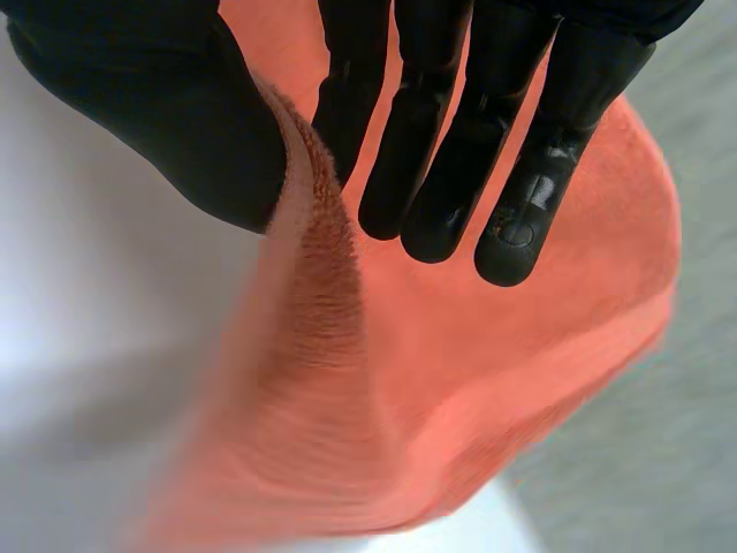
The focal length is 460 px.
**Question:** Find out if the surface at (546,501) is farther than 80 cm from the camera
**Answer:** No.

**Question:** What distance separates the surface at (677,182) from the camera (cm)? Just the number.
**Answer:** 49.0

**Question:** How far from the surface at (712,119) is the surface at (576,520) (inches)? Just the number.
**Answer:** 18.8

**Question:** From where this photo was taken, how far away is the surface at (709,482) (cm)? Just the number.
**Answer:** 48.2

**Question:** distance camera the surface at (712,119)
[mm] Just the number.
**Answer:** 476

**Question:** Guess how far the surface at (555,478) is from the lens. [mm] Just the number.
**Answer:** 548

